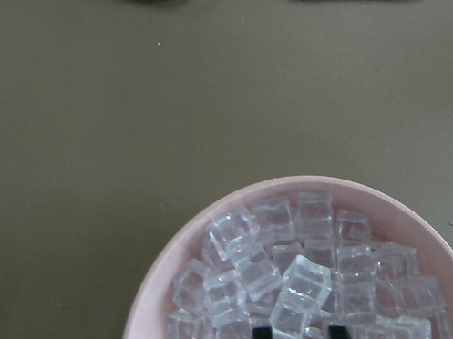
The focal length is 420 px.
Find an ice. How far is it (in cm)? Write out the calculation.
Location: (235, 229)
Opposite edges: (213, 243), (254, 218)
Size in the image = √((254 − 213)² + (243 − 218)²) = 48 px
Physical size ≈ 2.9 cm
Depth = focal length × physical size ÷ size in the image = 420 × 2.9 ÷ 48 = 25.4 cm
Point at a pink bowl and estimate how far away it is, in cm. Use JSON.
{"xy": [395, 222], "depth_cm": 25.6}
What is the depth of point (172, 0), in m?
0.363
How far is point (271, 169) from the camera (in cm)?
33.7
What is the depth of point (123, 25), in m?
0.354
